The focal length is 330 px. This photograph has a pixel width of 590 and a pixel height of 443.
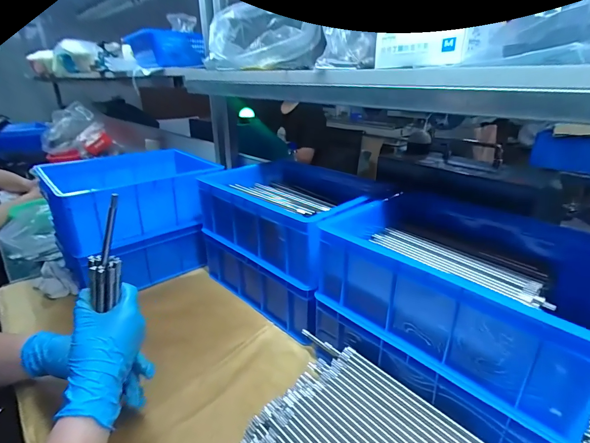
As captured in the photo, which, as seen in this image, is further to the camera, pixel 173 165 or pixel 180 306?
pixel 173 165

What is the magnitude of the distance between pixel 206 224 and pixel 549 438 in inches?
25.55

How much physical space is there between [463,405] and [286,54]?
2.408 feet

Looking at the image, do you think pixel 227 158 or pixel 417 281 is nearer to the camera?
pixel 417 281

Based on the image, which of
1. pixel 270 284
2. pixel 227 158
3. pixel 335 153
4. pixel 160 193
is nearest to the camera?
pixel 270 284

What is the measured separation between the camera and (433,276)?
0.377 m

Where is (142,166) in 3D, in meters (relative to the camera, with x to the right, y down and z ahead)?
(-0.436, -0.156, 0.951)

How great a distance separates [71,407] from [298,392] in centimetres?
25.6

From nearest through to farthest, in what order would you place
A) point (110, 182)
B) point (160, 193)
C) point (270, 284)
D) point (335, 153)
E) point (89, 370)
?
point (89, 370)
point (270, 284)
point (160, 193)
point (110, 182)
point (335, 153)

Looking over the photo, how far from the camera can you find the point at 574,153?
5.770 ft

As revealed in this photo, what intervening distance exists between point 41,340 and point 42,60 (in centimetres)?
208.2

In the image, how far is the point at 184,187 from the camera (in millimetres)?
726

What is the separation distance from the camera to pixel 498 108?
37.3cm

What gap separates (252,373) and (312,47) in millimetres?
658

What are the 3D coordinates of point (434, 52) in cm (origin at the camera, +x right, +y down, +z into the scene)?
(18.3, -22.3, 43.9)

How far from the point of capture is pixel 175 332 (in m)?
0.614

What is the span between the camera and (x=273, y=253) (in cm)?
58.5

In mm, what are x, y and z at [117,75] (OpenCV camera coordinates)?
(-703, -580, 1323)

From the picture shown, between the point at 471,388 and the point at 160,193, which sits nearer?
the point at 471,388

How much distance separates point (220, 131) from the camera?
3.375ft

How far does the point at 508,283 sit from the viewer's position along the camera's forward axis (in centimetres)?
45.4

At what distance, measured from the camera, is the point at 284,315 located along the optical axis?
2.024ft

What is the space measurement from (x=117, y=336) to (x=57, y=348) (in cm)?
15.6
